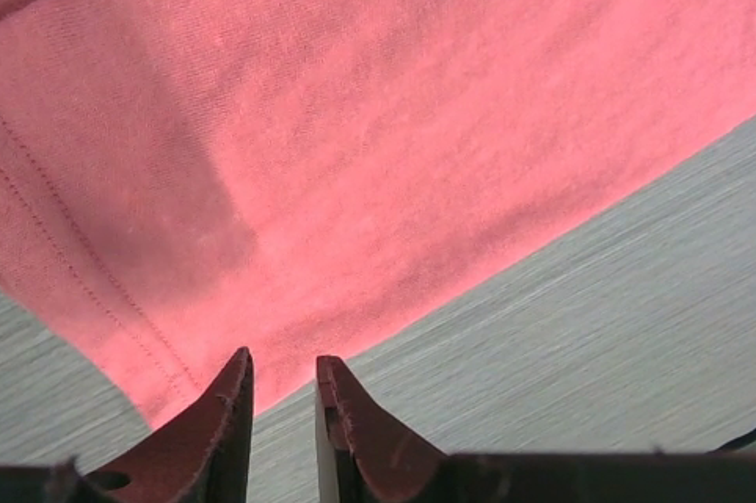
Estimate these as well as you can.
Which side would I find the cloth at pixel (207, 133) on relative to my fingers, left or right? For the cloth at pixel (207, 133), it's left.
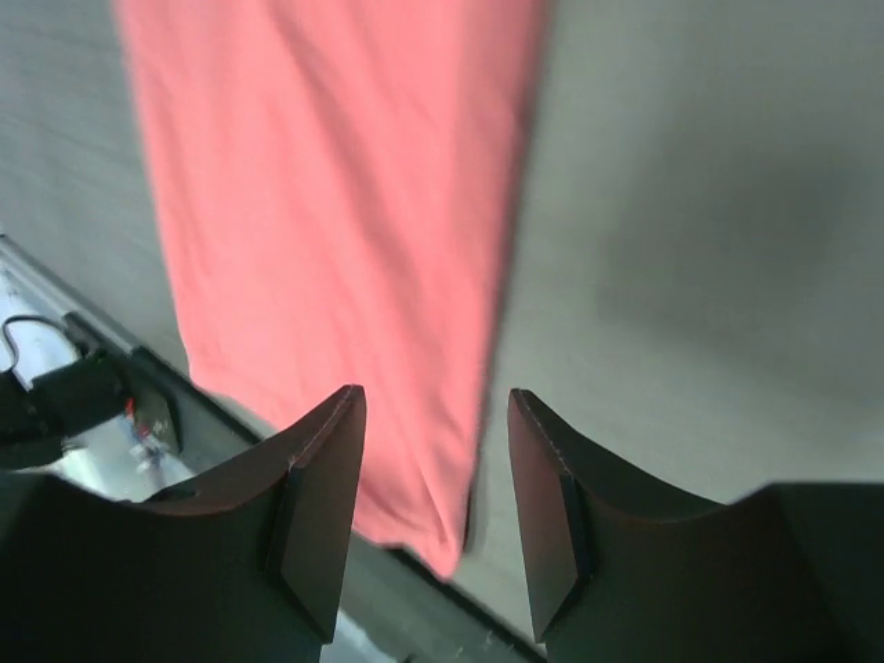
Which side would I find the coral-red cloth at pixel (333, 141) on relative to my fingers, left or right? For the coral-red cloth at pixel (333, 141), it's left.
